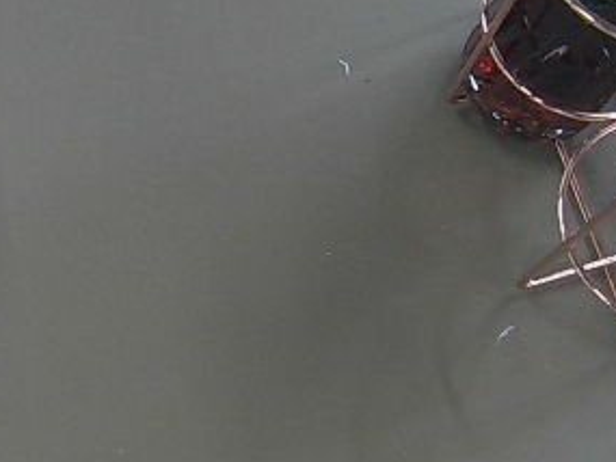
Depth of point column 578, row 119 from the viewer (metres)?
Roughly 0.430 metres from the viewpoint.
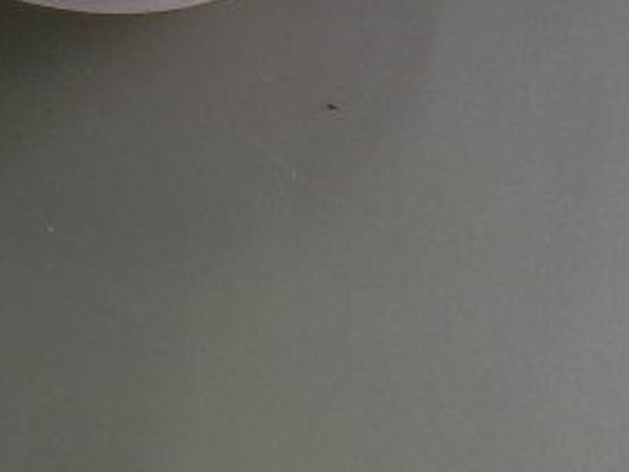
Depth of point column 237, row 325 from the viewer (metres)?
Roughly 0.341 metres from the viewpoint.
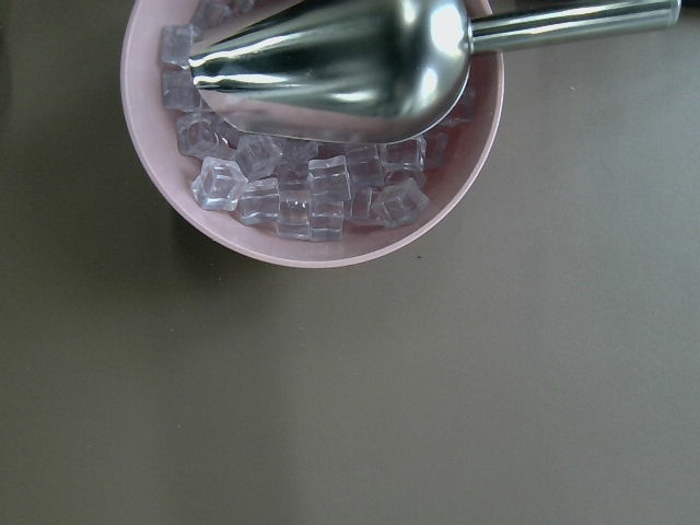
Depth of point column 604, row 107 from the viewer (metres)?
Roughly 0.364 metres from the viewpoint.
